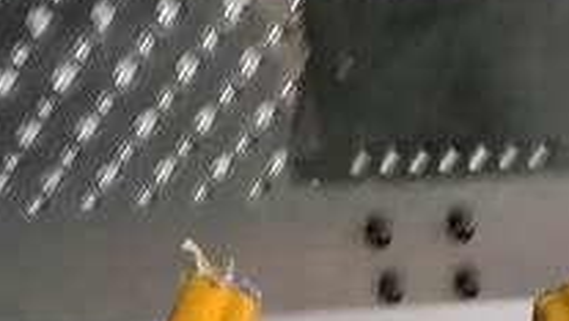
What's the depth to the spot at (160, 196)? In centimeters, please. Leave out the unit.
29.6
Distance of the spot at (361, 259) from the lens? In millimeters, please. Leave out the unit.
304
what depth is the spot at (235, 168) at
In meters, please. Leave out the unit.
0.285
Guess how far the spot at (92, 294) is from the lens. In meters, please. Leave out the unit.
0.332
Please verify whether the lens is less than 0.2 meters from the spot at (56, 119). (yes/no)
No.
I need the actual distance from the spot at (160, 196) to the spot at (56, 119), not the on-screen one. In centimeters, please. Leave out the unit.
4.3
